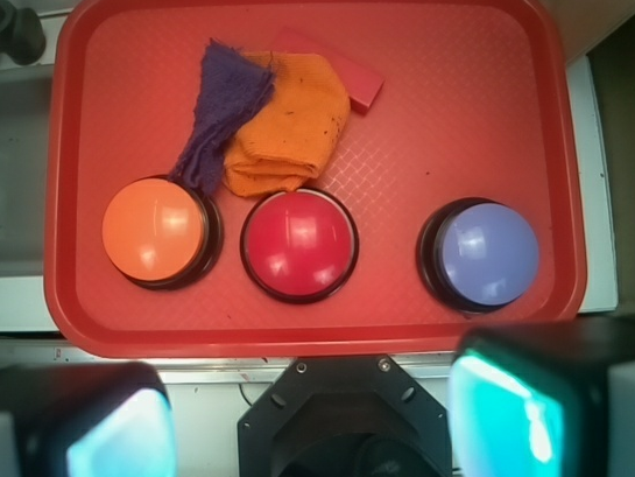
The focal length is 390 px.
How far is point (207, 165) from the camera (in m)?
0.262
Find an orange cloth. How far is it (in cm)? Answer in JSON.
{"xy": [293, 119], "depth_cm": 26.6}
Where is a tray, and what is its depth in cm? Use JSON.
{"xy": [508, 103], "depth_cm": 30.3}
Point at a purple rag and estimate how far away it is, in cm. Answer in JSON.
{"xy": [226, 110], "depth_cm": 25.9}
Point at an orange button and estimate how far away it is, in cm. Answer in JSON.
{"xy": [157, 231], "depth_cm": 25.4}
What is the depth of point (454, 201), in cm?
29.5
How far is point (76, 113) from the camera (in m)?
0.286
